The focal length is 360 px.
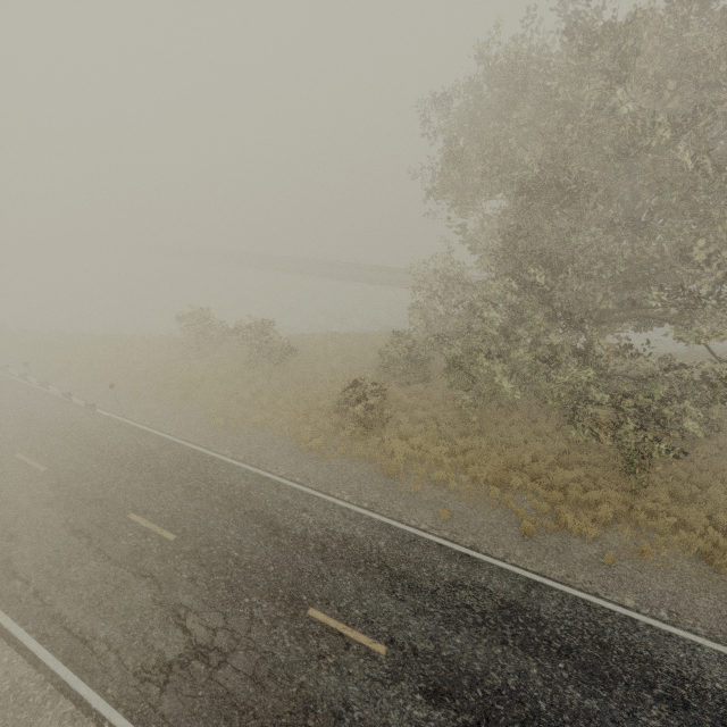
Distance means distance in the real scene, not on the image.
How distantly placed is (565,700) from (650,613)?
379 cm

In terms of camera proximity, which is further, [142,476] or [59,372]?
[59,372]

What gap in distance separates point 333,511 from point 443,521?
3.84 m

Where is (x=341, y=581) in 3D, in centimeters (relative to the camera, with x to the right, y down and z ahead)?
(-64, 629, 1051)

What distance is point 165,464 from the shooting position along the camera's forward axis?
14945 mm

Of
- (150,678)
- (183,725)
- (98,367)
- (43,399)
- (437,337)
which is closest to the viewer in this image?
(183,725)

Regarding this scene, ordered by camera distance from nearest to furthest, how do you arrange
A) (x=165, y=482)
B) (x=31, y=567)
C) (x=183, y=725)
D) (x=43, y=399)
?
(x=183, y=725), (x=31, y=567), (x=165, y=482), (x=43, y=399)

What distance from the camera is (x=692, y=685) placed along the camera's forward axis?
27.2 feet

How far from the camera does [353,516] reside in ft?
41.3

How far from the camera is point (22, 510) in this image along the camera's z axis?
509 inches

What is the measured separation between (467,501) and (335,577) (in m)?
5.48

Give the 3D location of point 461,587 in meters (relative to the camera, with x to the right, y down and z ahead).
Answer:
(2.79, 6.37, 10.33)

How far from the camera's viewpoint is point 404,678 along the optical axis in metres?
8.45

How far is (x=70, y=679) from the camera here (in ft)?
28.4

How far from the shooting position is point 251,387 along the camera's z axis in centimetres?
2003

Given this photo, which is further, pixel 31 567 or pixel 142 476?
pixel 142 476

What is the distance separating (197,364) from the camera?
23062 mm

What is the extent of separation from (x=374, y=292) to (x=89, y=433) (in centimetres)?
2726

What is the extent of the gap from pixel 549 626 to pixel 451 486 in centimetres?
503

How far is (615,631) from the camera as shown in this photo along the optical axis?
30.6ft

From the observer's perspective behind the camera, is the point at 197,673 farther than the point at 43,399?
No
